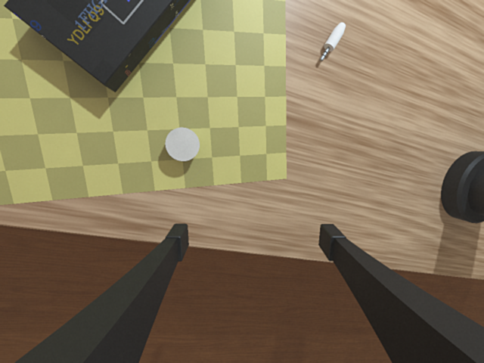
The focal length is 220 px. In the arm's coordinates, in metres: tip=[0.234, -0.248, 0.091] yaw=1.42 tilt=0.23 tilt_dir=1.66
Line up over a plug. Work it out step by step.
Plug: at (333, 39)
Spot straight below the gripper: (234, 206)
Offset right in the image ≈ 0.092 m
Offset up in the image ≈ 0.156 m
Image right, in the arm's axes = (cos(yaw), sin(yaw)) = (cos(1.42), sin(1.42)) = (0.150, 0.989)
Image up, in the arm's axes = (-sin(yaw), cos(yaw)) = (-0.989, 0.150)
Move = offset right × image right + offset up × image up = 0.092 × (0.150, 0.989) + 0.156 × (-0.989, 0.150) = (-0.140, 0.114) m
Goal = tip + move = (0.234, -0.248) + (-0.140, 0.114) = (0.094, -0.134) m
Length of the move = √((-0.140)² + 0.114²) = 0.181 m
Lined up before moving (within 0.02 m)? 0.181 ≥ 0.02, so no
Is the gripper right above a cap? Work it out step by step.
Cap: at (182, 144)
Spot straight below the gripper: (234, 206)
Offset right in the image ≈ -0.047 m
Offset up in the image ≈ 0.063 m
Image right, in the arm's axes = (cos(yaw), sin(yaw)) = (cos(1.42), sin(1.42)) = (0.150, 0.989)
Image up, in the arm's axes = (-sin(yaw), cos(yaw)) = (-0.989, 0.150)
Move = offset right × image right + offset up × image up = -0.047 × (0.150, 0.989) + 0.063 × (-0.989, 0.150) = (-0.069, -0.037) m
Goal = tip + move = (0.234, -0.248) + (-0.069, -0.037) = (0.165, -0.285) m
Length of the move = √((-0.069)² + (-0.037)²) = 0.078 m
Lined up (within 0.02 m)? 0.078 ≥ 0.02, so no
